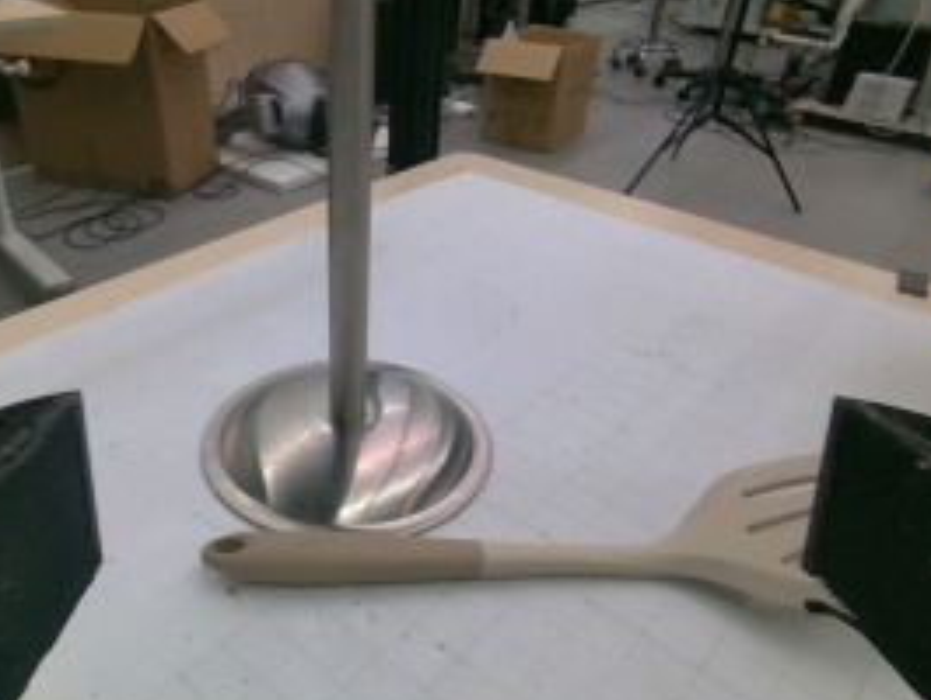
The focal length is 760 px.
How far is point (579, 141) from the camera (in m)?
2.945
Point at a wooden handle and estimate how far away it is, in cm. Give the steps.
Location: (288, 558)
Edge pixels: (204, 558), (481, 558)
Size in the image = 481 - 204 = 277 px
True size ≈ 11.5 cm
Distance = focal length · true size / size in the image = 760 · 11.5 / 277 = 31.6 cm
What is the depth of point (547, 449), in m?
0.397
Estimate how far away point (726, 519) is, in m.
0.328
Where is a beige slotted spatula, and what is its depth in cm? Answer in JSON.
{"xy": [733, 547], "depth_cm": 31.6}
